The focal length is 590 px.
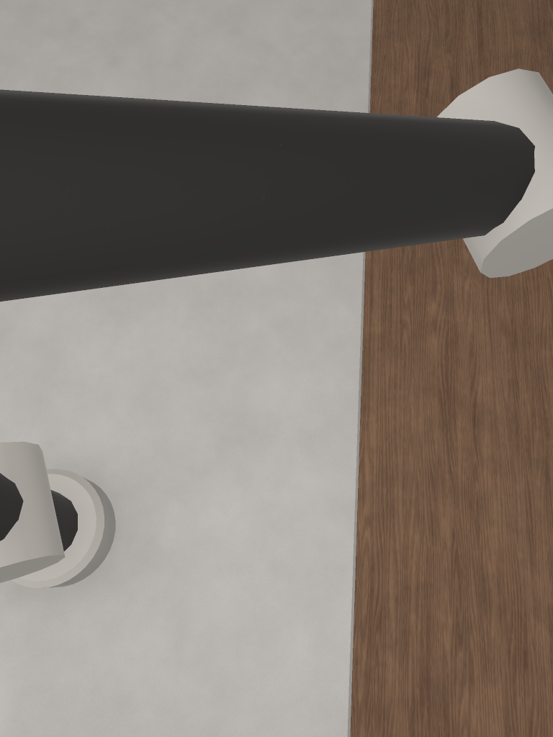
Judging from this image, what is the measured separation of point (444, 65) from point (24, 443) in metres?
1.687

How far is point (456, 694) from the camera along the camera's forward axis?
1107 mm

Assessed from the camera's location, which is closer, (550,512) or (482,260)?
(482,260)

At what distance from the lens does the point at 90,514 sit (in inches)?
14.64

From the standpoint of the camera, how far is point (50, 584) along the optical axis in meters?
0.361

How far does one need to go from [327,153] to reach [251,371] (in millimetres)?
294

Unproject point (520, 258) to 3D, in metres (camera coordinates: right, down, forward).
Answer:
(0.102, -0.046, 0.245)

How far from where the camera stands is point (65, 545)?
0.358 meters

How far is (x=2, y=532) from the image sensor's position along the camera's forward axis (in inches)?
10.89

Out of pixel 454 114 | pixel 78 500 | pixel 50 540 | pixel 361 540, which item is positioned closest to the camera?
pixel 454 114

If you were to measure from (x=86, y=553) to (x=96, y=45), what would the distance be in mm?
459

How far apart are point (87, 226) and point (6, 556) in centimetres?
21.7

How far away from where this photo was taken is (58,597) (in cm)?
38.8

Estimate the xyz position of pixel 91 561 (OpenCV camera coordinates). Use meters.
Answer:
(-0.116, 0.122, 0.370)

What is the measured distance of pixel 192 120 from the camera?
0.442 ft

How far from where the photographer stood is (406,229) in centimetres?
18.5

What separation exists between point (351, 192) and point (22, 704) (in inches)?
14.82

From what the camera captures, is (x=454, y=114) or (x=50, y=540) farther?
(x=50, y=540)

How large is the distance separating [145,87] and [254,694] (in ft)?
1.638

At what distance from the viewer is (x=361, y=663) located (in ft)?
3.691

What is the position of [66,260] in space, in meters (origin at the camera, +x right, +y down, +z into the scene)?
(-0.043, -0.022, 0.121)

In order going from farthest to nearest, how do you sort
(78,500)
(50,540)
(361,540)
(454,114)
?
1. (361,540)
2. (78,500)
3. (50,540)
4. (454,114)
